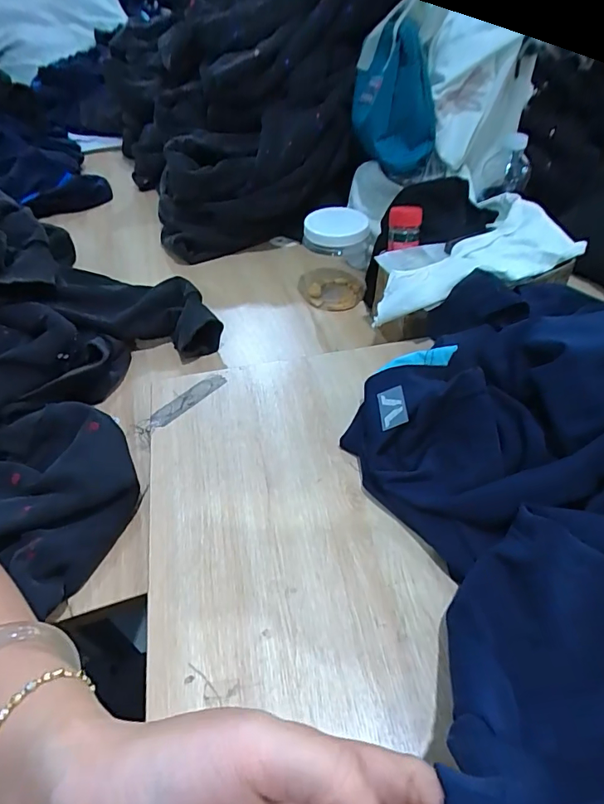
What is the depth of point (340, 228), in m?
0.656
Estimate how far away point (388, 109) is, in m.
0.627
